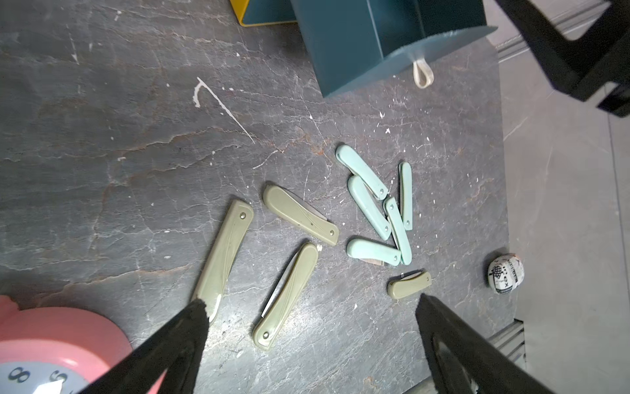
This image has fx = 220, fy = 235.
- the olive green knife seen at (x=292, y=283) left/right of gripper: left
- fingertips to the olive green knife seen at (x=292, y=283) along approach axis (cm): 9
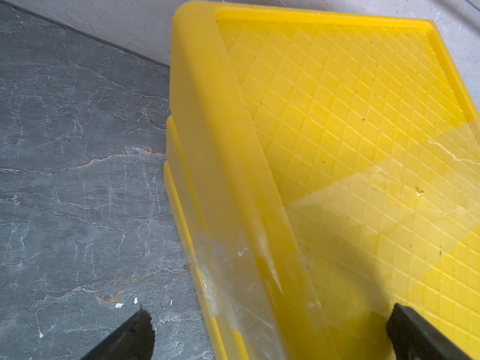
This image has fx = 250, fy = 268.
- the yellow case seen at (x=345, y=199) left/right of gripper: right
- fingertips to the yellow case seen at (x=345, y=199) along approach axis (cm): 3
